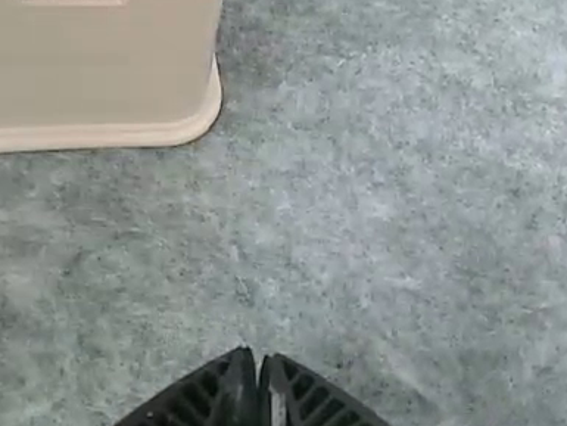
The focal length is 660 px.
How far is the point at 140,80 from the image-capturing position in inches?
6.87

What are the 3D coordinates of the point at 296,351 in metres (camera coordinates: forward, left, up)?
(0.176, -0.004, -0.037)

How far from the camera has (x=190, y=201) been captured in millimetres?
192

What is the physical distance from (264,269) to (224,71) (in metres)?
0.068

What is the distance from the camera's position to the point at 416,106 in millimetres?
221

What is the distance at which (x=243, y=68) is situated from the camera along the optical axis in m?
0.217

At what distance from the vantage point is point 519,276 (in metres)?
0.197

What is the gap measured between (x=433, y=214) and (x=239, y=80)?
0.074 m

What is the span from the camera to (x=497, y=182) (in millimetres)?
212

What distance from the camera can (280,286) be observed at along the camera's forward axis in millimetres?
184

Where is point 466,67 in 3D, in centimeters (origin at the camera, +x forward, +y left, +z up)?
(23.2, -6.3, 5.0)

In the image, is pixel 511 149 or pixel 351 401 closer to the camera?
pixel 351 401

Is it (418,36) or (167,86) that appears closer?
(167,86)

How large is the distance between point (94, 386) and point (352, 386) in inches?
2.60

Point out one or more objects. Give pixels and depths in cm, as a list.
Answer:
- basket (31, 56): 15.9 cm

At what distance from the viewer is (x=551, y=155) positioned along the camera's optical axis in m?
0.221

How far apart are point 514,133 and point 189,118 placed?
108 mm
